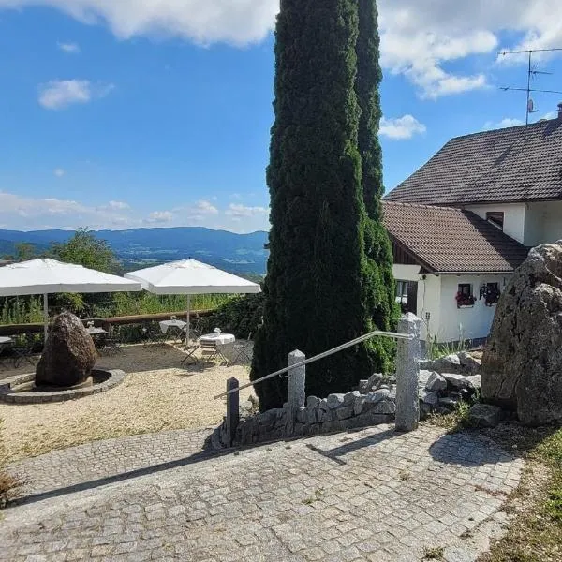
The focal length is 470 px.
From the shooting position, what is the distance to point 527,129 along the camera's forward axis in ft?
69.5

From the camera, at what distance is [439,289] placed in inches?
564

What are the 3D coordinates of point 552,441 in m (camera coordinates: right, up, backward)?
(2.63, -1.56, -4.55)

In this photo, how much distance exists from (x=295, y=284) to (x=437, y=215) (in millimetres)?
11191

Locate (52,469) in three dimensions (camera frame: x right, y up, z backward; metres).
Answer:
(-3.03, -2.51, -6.23)

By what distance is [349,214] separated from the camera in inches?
310

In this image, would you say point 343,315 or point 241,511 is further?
point 343,315

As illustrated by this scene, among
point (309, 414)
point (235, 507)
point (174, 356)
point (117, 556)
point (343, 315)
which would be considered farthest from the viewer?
point (174, 356)

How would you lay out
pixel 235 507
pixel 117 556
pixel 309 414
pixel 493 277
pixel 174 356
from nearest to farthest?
pixel 117 556 → pixel 235 507 → pixel 309 414 → pixel 174 356 → pixel 493 277

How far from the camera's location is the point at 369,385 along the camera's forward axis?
640 cm

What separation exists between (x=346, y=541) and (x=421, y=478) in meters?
1.15

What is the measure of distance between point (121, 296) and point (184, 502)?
16.3 metres

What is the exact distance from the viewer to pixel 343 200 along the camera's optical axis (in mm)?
7879

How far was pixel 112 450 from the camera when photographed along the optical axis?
689cm

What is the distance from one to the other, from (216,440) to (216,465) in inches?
106

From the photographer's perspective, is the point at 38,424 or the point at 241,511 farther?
the point at 38,424

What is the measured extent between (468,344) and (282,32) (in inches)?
410

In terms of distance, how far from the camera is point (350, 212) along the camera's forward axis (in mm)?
7879

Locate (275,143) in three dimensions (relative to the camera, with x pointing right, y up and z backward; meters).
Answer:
(-0.09, 2.47, -8.41)

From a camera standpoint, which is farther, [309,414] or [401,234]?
[401,234]

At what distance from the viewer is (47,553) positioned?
3070 mm

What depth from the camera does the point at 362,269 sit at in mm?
7824

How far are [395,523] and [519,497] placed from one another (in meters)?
1.09
